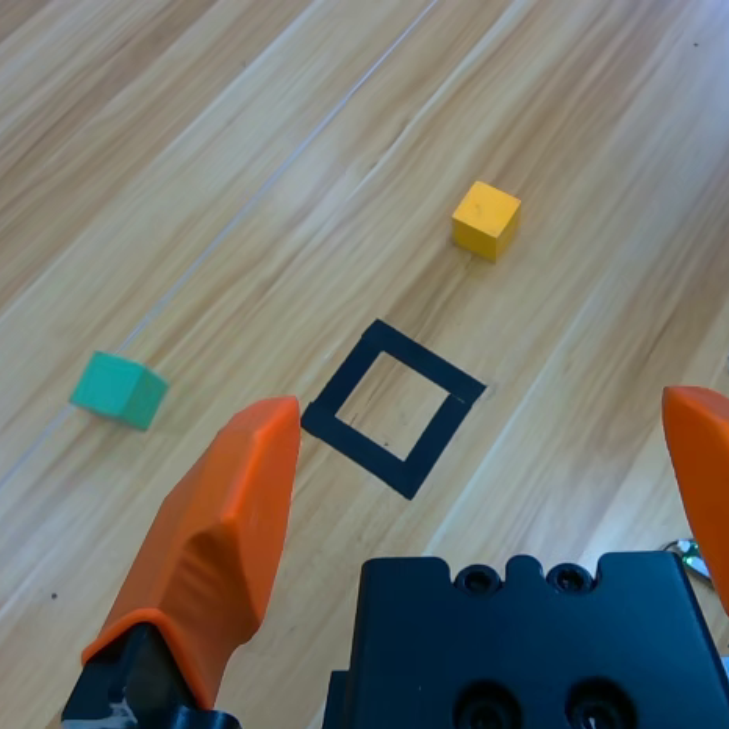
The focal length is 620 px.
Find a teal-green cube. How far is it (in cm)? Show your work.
Pixel: (121, 390)
Opposite edges: (108, 416), (133, 362)
Apparent span = sqrt((133 - 108)^2 + (416 - 362)^2) = 60 px
Actual span: about 4.0 cm
Depth = focal length * actual span / apparent span = 620 * 4.0 / 60 = 41.3 cm
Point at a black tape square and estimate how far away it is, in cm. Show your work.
Pixel: (405, 476)
Opposite edges: (354, 461), (428, 350)
Apparent span = sqrt((428 - 354)^2 + (461 - 350)^2) = 133 px
Actual span: about 10.0 cm
Depth = focal length * actual span / apparent span = 620 * 10.0 / 133 = 46.6 cm
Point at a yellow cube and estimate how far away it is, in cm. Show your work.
Pixel: (485, 218)
Opposite edges: (471, 251), (499, 192)
Apparent span = sqrt((499 - 471)^2 + (251 - 192)^2) = 65 px
Actual span: about 5.0 cm
Depth = focal length * actual span / apparent span = 620 * 5.0 / 65 = 47.7 cm
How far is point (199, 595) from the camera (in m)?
0.090
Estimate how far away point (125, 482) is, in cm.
44.4
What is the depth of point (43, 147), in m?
0.547
